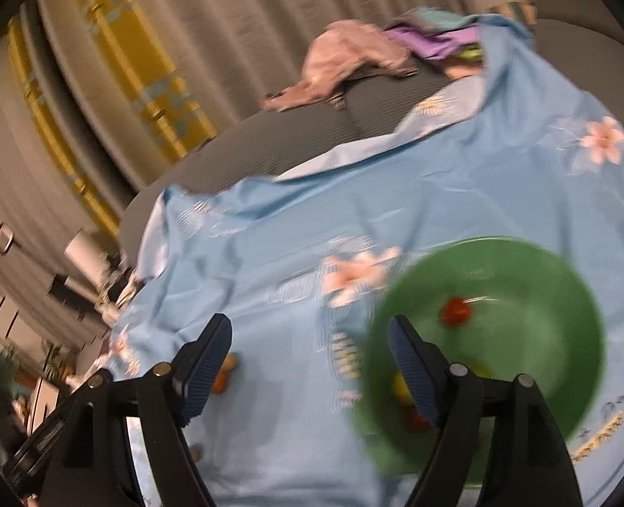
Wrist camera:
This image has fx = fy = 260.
### Between pixel column 249, row 415 and pixel column 369, row 213, which is further from where the shot was taken?
pixel column 369, row 213

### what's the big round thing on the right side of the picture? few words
a green bowl

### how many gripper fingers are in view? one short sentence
Two gripper fingers are in view.

### From the camera, how far is pixel column 119, row 312 in meters? No need to be exact. Just the number.
0.62

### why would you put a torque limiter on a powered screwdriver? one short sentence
It stops the driver from overtightening and stripping the screw.

### Pick the nearer of the red tomato located at column 456, row 311 and pixel column 410, row 335.
pixel column 410, row 335

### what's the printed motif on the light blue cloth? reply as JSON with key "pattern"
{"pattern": "flowers"}

### hey which is further back, pixel column 385, row 132 or pixel column 398, row 185
pixel column 385, row 132

